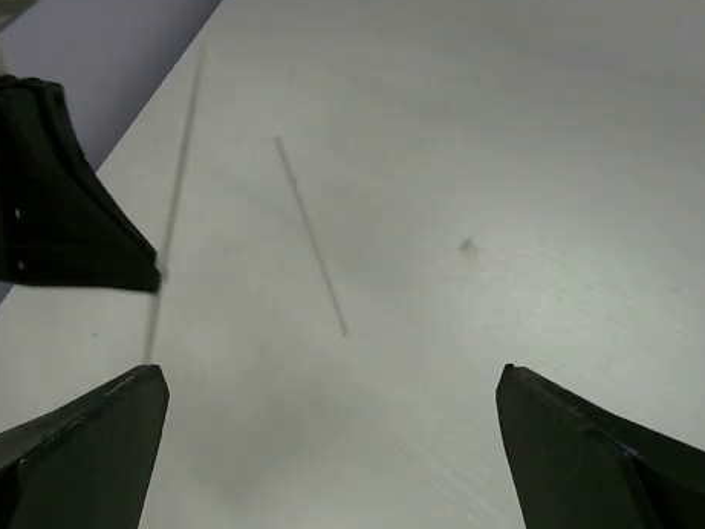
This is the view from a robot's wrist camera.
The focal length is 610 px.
- For this image, determine the depth of pixel x=540, y=222. Answer in cm. Reply in plain English.
- The depth at pixel x=540, y=222 is 43.8 cm.
- How far does pixel x=496, y=236 lie from the point of view of this shot (cm)? Reply in plain English.
- In this image, the depth of pixel x=496, y=236 is roughly 44.9 cm.
- Please tell me whether pixel x=74, y=263 or pixel x=398, y=343 is farther from the camera. Reply in plain English.
- Of the pair pixel x=74, y=263 and pixel x=398, y=343, the one farther out is pixel x=398, y=343.
- Pixel x=461, y=386 is how far from the camera (cm)? Reply in plain English.
- From the lens, pixel x=461, y=386 is about 41.5 cm away.
- Need depth of pixel x=112, y=338 from the camera. Answer in cm. Reply in plain English.
- The camera is separated from pixel x=112, y=338 by 60.0 cm.
- what depth is pixel x=295, y=121 at
Answer in cm. Reply in plain English.
- Relative to the camera, pixel x=295, y=121 sits at a depth of 60.0 cm.
